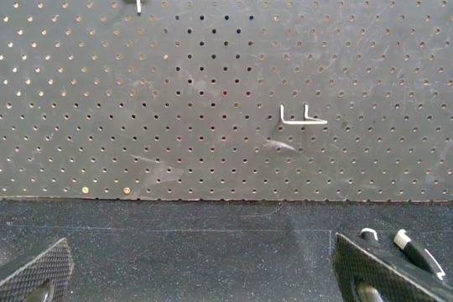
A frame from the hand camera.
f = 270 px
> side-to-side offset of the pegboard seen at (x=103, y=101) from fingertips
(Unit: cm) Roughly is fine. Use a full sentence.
The left/right displacement of the pegboard seen at (x=103, y=101) relative to the tool tip is 12 cm left.
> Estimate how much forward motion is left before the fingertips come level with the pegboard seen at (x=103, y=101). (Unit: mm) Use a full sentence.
Looking down the gripper's axis, the fingertips are behind the pegboard seen at (x=103, y=101) by 222 mm.
